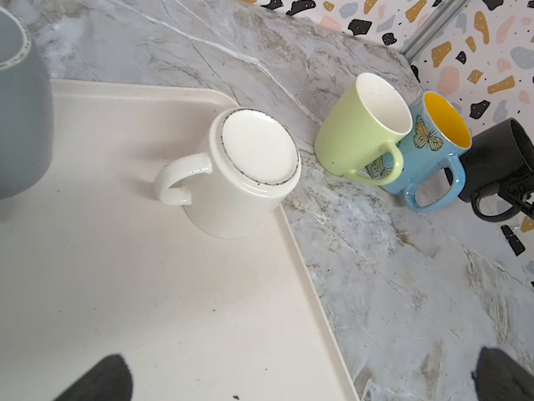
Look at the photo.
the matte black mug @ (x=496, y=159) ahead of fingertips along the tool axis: 341 mm
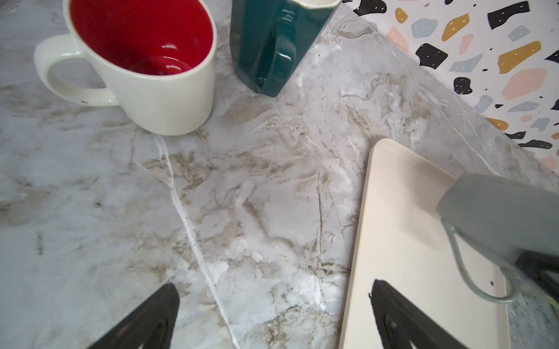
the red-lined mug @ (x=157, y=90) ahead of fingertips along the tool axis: 77 mm
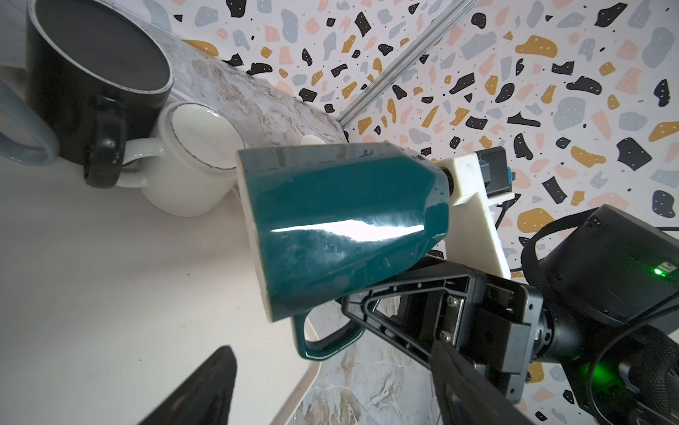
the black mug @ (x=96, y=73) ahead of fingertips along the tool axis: 118 mm
